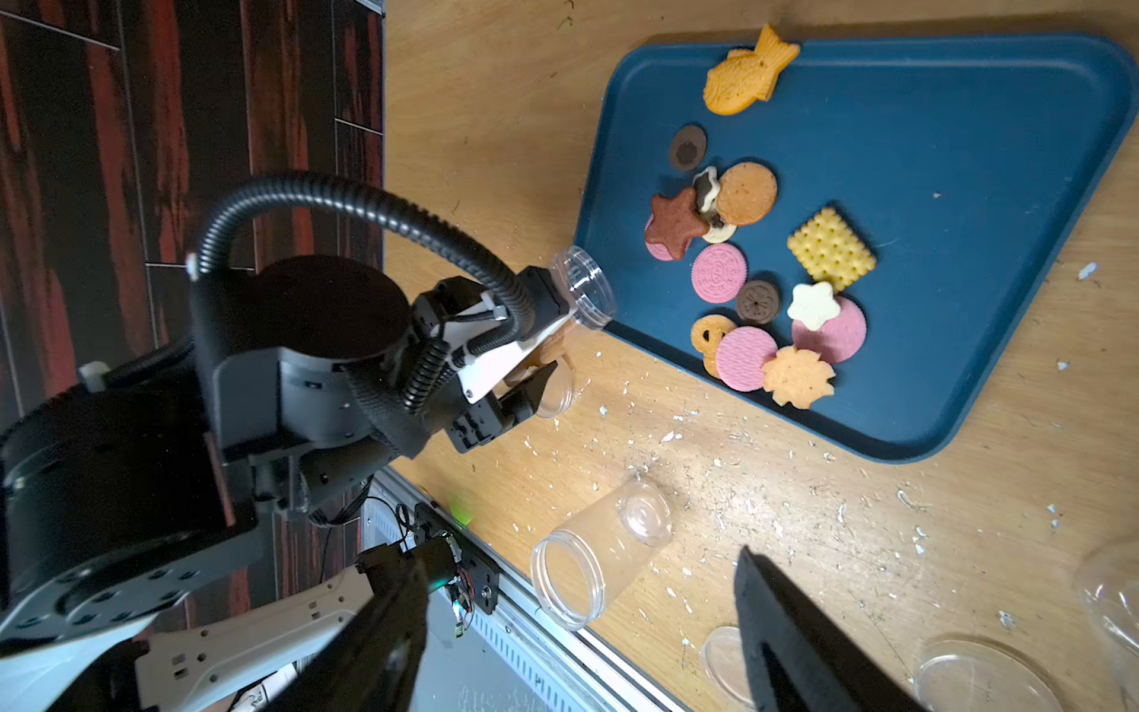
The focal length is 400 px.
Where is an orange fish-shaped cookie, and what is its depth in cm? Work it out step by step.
Location: (741, 80)
Opposite edges: (729, 52), (770, 95)
Apparent size = sqrt((770 - 729)^2 + (95 - 52)^2) = 59 px
Real size ≈ 4.1 cm
Distance = focal length * real size / apparent size = 400 * 4.1 / 59 = 27.8 cm
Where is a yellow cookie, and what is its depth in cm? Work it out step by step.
Location: (824, 243)
Opposite edges: (807, 223), (855, 281)
Apparent size = sqrt((855 - 807)^2 + (281 - 223)^2) = 75 px
Real size ≈ 4.6 cm
Distance = focal length * real size / apparent size = 400 * 4.6 / 75 = 24.5 cm
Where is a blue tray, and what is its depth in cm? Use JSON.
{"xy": [986, 122], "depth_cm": 21.3}
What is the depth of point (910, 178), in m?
0.235
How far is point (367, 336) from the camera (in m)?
0.159
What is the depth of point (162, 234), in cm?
51.7
